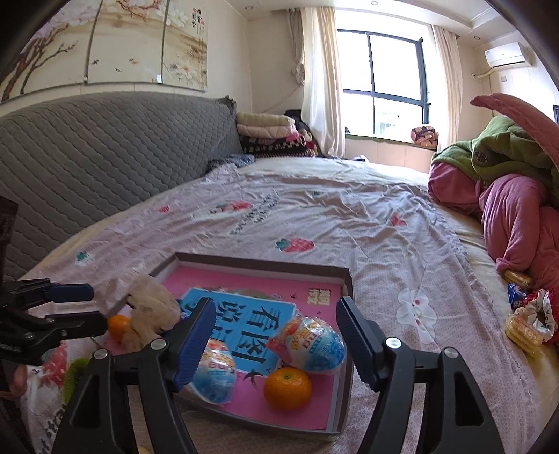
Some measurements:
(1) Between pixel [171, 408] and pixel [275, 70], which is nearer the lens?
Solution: Pixel [171, 408]
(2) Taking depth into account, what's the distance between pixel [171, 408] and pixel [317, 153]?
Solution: 256cm
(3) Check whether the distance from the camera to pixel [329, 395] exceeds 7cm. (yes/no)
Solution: Yes
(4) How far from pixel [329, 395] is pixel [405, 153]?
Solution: 291cm
